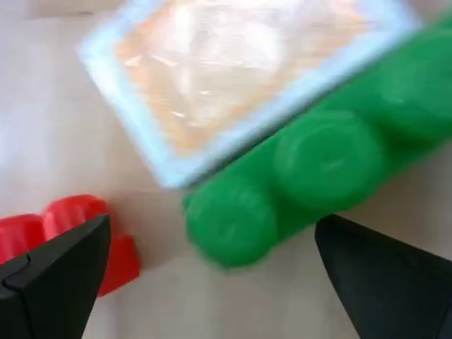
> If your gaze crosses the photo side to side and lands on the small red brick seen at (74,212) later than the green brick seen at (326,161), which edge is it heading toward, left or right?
Left.
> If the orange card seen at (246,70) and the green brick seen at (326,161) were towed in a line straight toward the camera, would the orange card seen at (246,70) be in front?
No.
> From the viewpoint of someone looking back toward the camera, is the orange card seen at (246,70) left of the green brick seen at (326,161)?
No.
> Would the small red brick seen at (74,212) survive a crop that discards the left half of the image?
No.
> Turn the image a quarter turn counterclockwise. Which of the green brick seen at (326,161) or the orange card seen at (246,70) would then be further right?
The green brick.
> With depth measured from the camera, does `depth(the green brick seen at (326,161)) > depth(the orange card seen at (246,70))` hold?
No.
